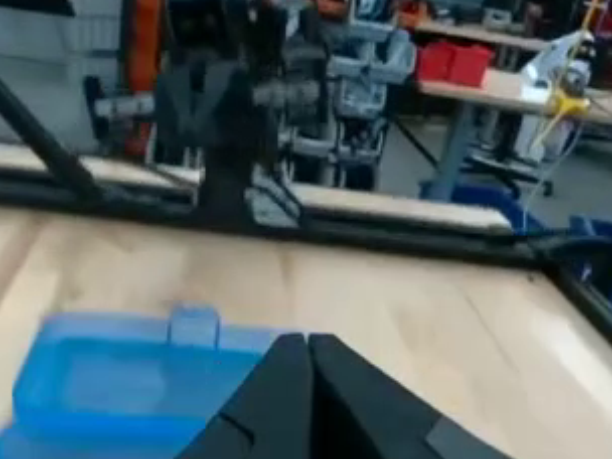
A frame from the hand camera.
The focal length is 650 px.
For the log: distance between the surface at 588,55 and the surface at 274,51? ~250.1 centimeters
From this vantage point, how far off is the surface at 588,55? ~266.0 centimeters
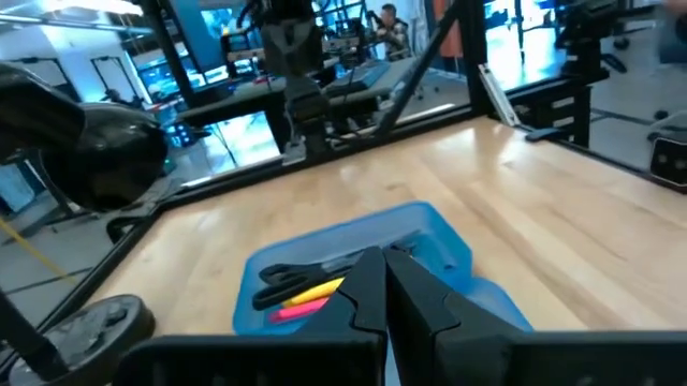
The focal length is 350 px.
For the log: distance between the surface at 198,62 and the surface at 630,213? ~122.3 centimeters
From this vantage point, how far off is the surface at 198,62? ~116.0 centimeters
